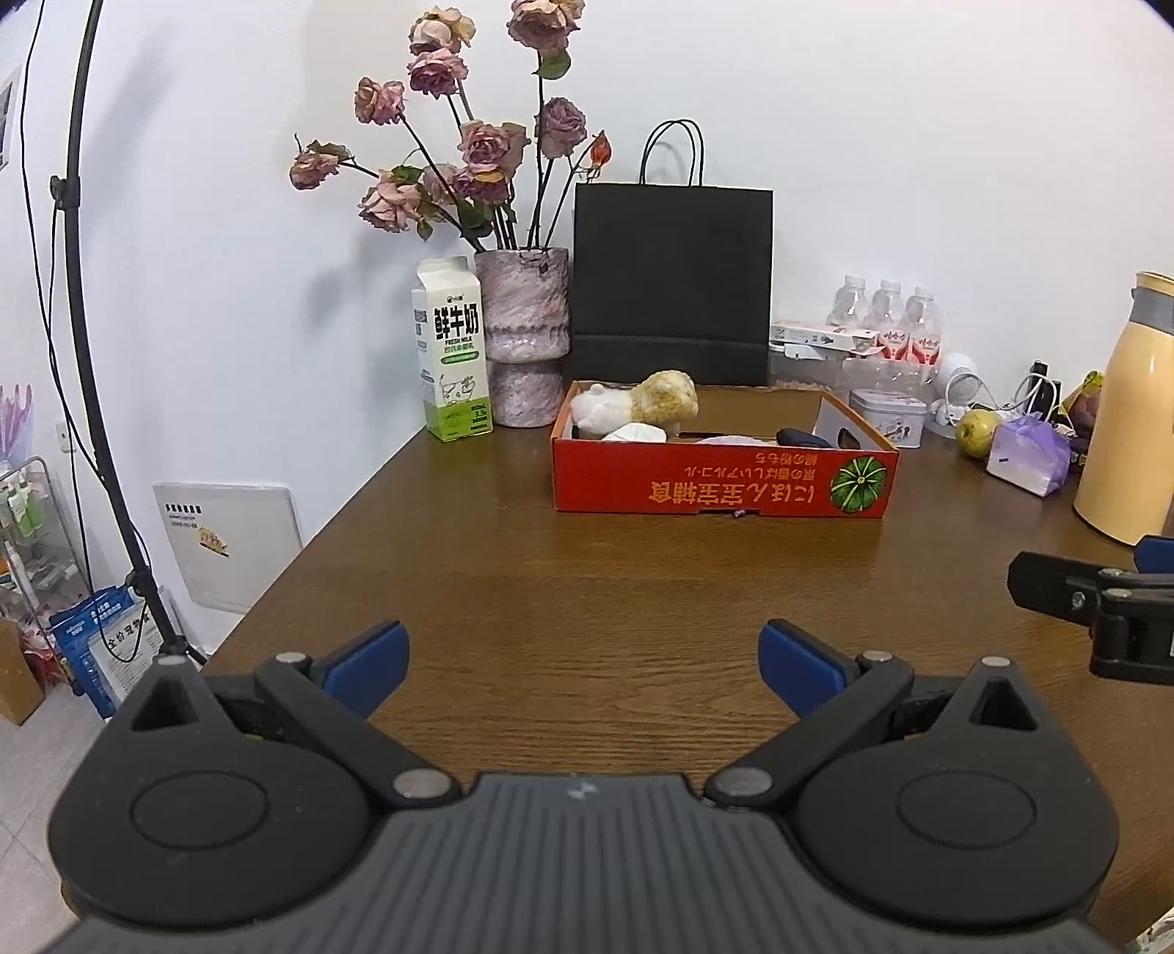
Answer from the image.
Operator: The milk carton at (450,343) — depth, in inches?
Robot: Roughly 25.8 in
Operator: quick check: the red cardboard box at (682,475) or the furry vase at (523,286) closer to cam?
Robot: The red cardboard box
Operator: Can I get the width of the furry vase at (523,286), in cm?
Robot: Roughly 10.8 cm
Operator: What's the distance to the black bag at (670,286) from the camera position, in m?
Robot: Roughly 0.652 m
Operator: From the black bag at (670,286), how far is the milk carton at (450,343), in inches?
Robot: Roughly 11.2 in
